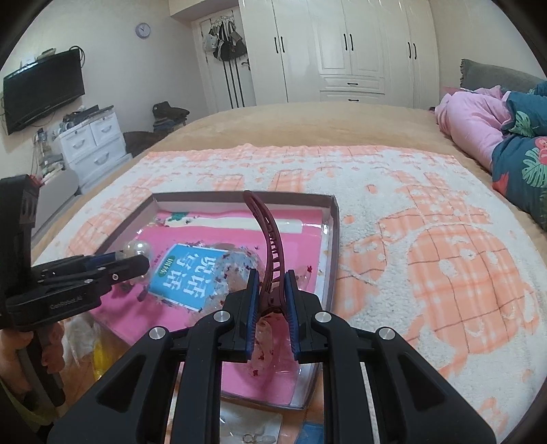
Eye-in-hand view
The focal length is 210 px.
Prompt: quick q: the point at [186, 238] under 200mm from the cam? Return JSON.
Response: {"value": false}

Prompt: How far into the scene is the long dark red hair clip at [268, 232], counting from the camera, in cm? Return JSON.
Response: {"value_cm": 14.0}

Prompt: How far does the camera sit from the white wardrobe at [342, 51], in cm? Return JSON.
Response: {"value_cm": 164.6}

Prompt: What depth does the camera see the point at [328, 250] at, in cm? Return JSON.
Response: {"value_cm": 22.1}

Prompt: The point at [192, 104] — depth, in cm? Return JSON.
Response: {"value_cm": 253.9}

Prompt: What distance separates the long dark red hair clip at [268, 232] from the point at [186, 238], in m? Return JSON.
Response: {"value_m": 0.177}

